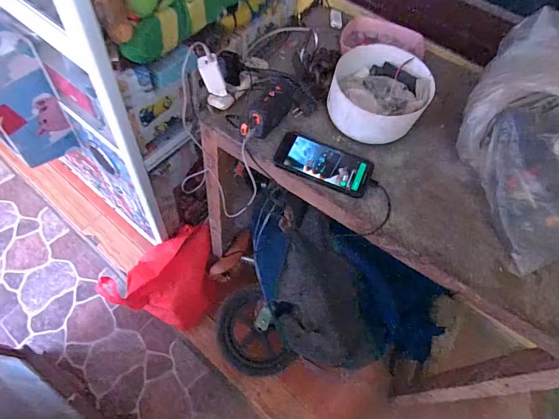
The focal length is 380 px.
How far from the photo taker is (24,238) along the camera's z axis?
1428mm

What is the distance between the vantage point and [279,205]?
104.7cm

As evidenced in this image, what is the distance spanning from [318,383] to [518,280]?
2.599 feet

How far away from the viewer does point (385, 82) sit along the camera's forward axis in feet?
2.25

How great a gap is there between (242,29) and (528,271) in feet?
2.50

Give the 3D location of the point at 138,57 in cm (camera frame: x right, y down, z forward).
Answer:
(-26.8, -28.8, 69.7)

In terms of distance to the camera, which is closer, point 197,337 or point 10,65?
point 10,65

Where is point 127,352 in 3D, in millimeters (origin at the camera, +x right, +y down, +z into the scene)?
(-567, 534, 1368)

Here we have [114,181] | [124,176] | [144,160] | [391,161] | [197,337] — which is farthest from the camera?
[197,337]

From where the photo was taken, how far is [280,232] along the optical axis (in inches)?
41.87

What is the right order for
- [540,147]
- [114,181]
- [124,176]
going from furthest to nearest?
[114,181]
[124,176]
[540,147]

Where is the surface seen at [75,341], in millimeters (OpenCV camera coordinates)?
(-737, 477, 1312)

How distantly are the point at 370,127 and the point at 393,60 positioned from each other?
0.16 m

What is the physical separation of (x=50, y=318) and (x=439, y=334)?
129.4 cm

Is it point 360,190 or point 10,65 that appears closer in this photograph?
point 360,190

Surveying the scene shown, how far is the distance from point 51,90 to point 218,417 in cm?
112.3

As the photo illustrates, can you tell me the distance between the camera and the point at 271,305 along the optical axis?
1.08 meters

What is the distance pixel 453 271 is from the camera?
1.981 feet

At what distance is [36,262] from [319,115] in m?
1.27

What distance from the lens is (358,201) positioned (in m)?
0.63

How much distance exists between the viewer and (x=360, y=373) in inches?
46.85

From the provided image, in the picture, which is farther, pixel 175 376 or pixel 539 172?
pixel 175 376

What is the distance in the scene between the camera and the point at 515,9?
76.6 cm
